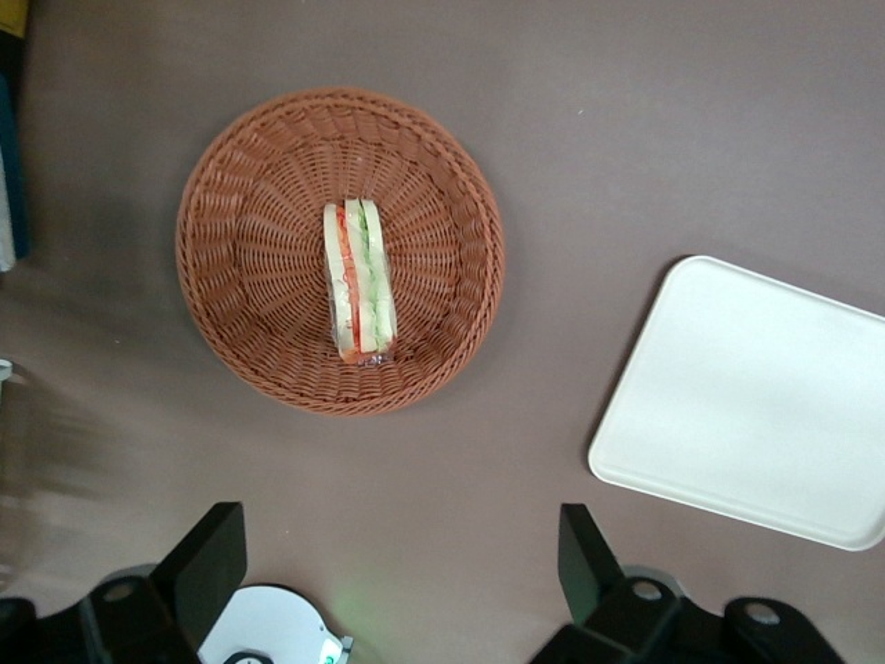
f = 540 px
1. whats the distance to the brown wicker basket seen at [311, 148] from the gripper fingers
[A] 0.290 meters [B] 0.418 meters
B
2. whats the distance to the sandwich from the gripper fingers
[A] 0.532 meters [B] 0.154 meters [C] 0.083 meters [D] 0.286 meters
D
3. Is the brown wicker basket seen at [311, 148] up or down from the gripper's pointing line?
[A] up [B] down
A
